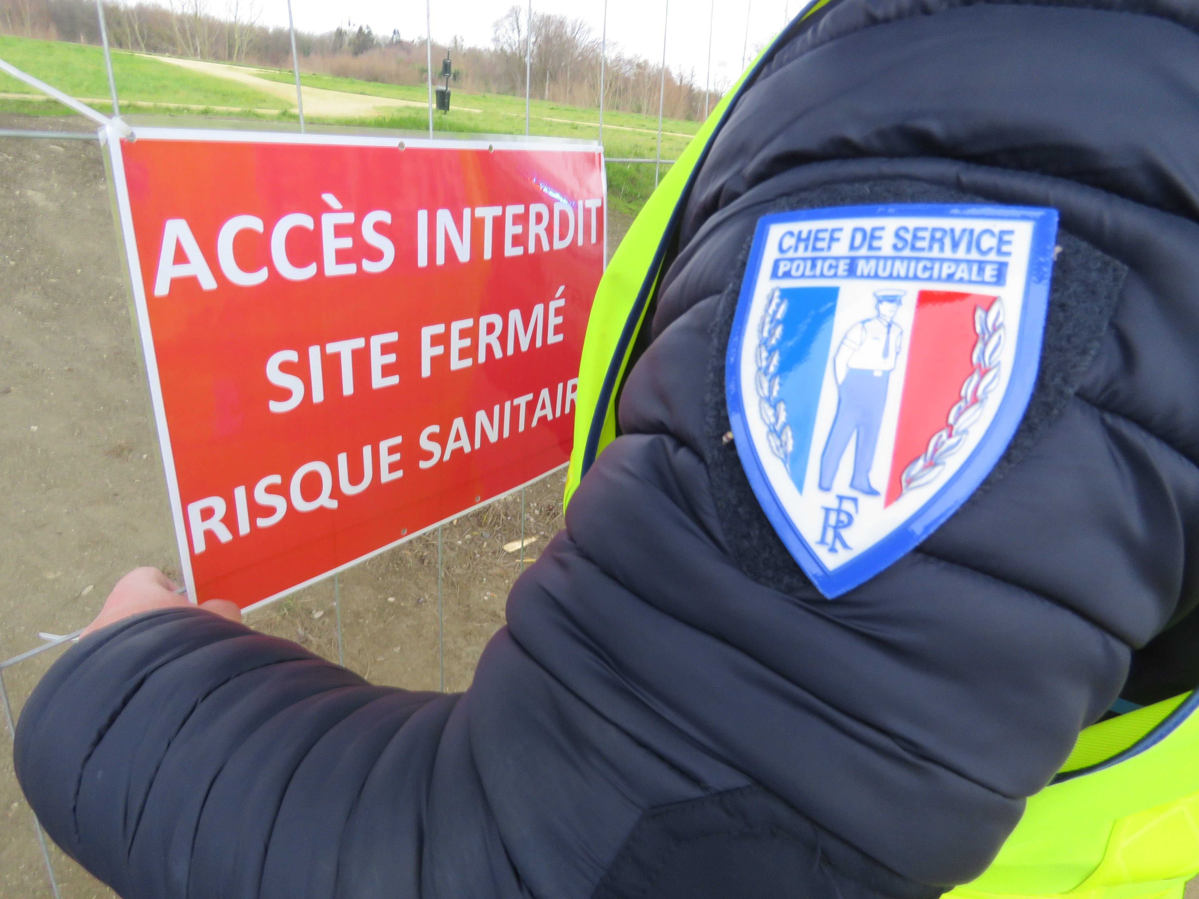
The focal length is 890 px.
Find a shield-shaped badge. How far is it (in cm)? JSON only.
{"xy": [884, 369], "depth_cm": 22.3}
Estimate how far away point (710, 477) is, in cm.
24.1
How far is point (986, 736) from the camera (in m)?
0.22
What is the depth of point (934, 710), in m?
0.22
